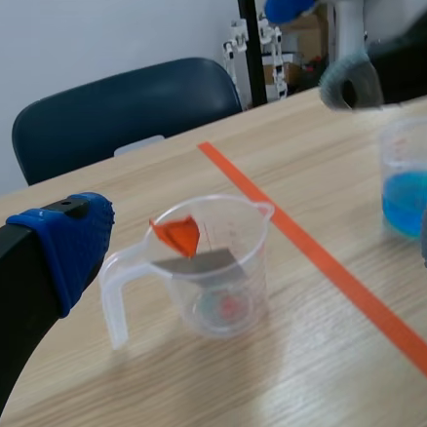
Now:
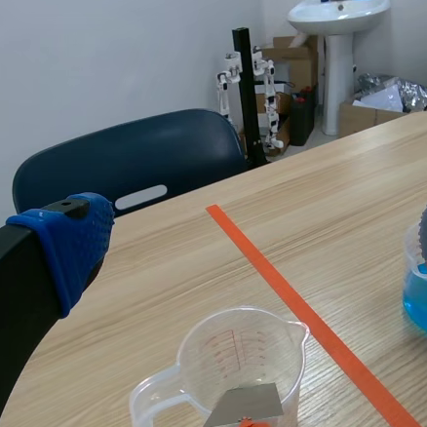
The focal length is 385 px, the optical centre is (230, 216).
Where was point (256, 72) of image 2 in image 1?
[263, 40]
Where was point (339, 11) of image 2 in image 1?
out of view
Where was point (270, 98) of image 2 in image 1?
[278, 68]
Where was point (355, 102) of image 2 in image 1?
hidden
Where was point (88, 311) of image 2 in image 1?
hidden
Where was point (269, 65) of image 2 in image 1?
[276, 33]
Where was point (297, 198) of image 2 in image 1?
[288, 132]
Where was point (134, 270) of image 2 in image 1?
[124, 198]
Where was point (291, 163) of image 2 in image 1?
[285, 104]
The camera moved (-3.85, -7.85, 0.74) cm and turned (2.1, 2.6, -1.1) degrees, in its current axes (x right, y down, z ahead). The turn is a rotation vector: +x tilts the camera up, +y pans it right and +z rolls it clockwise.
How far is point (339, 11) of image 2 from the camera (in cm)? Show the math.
Match in image 1: out of view, so can't triangulate
Depth ≈ 212.6 cm
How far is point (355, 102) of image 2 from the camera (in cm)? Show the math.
Match in image 1: hidden, so can't triangulate
Depth ≈ 220.8 cm
